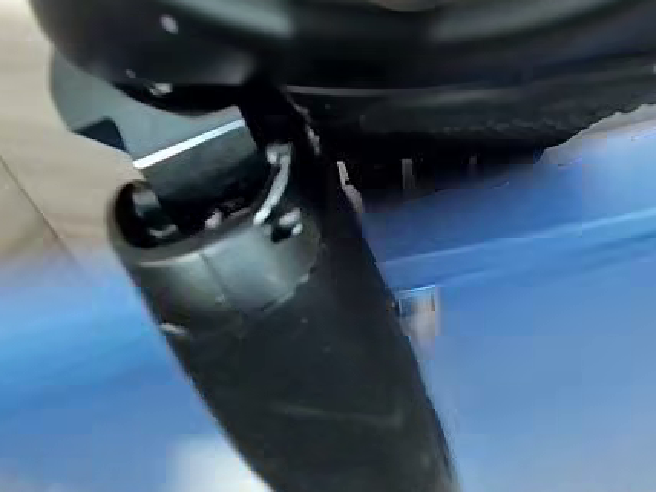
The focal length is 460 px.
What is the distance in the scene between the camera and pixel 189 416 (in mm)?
119

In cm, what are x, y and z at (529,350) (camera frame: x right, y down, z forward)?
(4.9, 2.6, 10.8)

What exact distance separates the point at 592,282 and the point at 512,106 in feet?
0.18

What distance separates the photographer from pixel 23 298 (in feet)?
0.33

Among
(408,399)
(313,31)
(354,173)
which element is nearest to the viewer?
(313,31)

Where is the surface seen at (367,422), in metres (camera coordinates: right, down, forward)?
(0.006, 0.026, 0.067)

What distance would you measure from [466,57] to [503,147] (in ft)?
0.11

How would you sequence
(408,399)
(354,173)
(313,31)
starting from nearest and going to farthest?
1. (313,31)
2. (408,399)
3. (354,173)

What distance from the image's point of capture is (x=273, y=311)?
57 mm

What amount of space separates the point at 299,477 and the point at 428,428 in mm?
22

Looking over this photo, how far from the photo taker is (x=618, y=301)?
96 millimetres

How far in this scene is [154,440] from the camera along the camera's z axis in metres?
0.12

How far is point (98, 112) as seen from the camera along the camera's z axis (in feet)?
0.19

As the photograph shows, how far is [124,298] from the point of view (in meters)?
0.10

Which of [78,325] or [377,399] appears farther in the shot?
[78,325]

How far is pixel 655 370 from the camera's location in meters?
0.11

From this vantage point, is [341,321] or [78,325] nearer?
[341,321]

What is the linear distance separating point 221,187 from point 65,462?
0.10 m

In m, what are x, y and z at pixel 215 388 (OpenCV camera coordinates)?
(-0.015, 0.019, 0.063)

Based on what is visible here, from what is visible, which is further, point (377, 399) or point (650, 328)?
point (650, 328)

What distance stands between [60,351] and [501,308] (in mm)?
92

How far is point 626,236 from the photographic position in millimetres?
88
